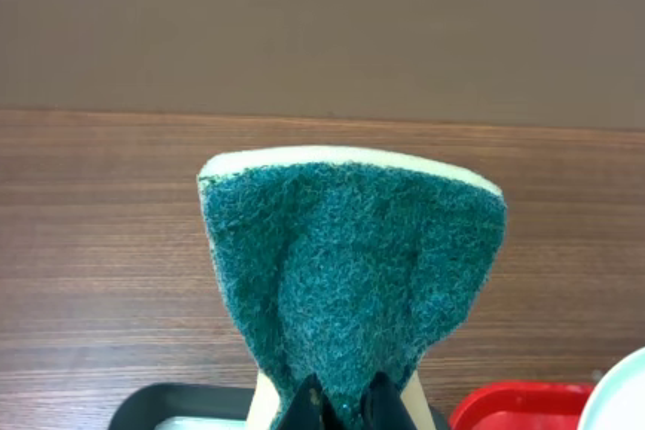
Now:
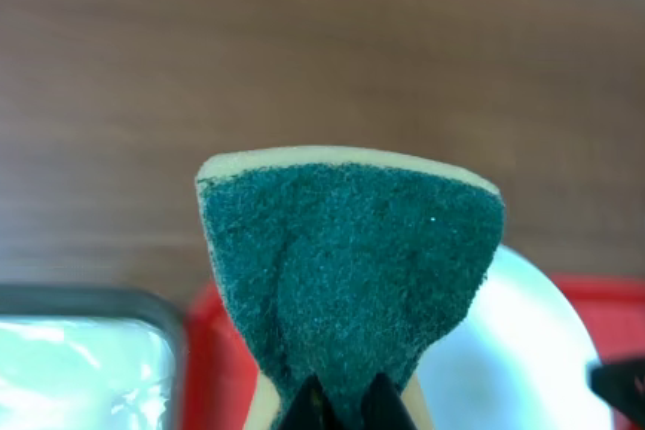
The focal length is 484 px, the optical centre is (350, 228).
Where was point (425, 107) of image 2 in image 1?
[611, 237]
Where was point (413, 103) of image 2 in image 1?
[599, 234]
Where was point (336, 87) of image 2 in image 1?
[528, 226]
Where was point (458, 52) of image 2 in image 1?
[631, 187]
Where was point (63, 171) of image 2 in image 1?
hidden
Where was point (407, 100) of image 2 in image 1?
[593, 232]
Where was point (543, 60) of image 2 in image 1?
out of view
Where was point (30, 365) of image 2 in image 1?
out of view
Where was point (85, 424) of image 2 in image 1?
out of view
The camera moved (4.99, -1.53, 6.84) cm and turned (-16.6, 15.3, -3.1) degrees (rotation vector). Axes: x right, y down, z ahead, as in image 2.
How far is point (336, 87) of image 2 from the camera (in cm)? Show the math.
Match in image 1: (528, 226)
Lens distortion: small
Corrected for the turn = (528, 226) rotated by (16.6, -15.3, 3.1) degrees = (399, 91)
Disparity in x = 399 - 336 = 63 px
Pixels from centre = 399 - 350 = 49 px
Depth = (focal length * move right - pixels from centre * move ahead) / disparity = (484 * 4.99 - 49 * 6.84) / 63 = (2415.16 - 335.16) / 63 = 2080 / 63 = 33.0 cm
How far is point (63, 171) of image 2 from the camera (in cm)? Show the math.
Match in image 1: hidden, so can't triangulate
Estimated depth ≈ 26.5 cm
